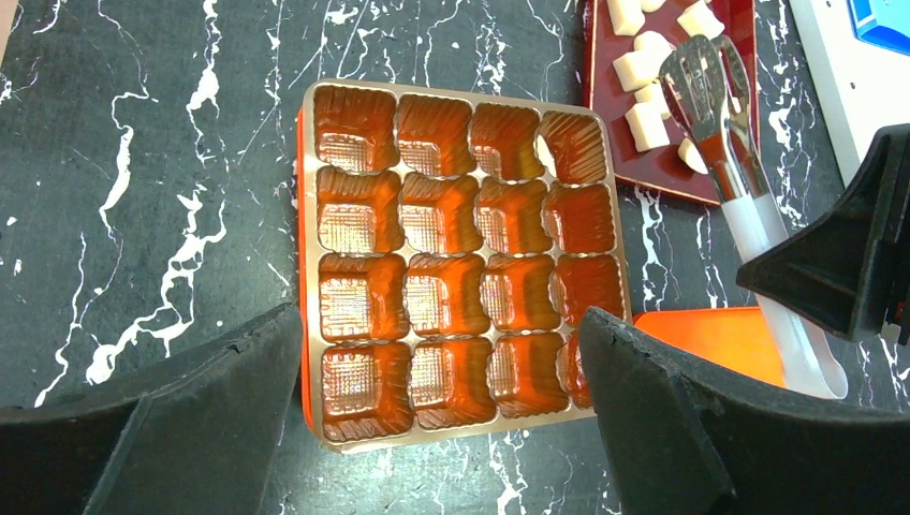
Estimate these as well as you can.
Which way does the dark red tray near [655, 168] travel if it's shoved outward, away from the photo's middle, left or right?
=> Right.
If you were aiming the camera, would you swing it left or right to put the dark red tray near [655, 168] dead centre?
=> Right.
